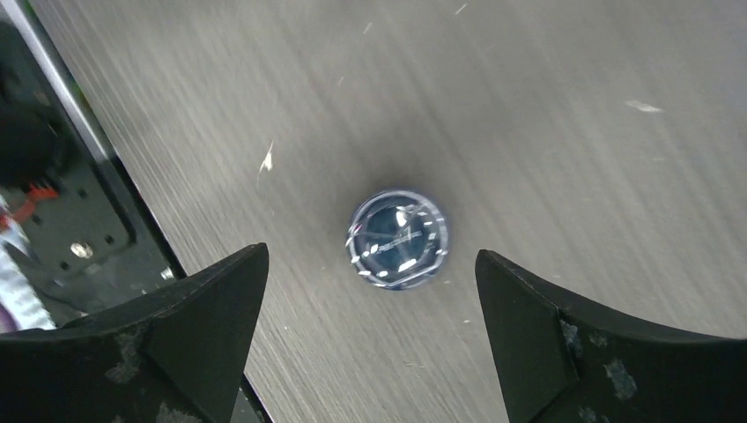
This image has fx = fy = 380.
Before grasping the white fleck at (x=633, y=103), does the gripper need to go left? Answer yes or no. no
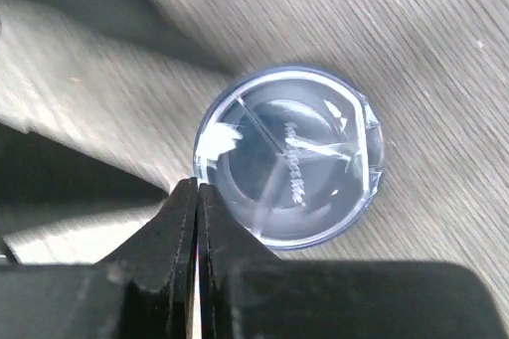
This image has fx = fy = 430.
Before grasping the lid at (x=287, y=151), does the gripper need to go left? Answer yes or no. no
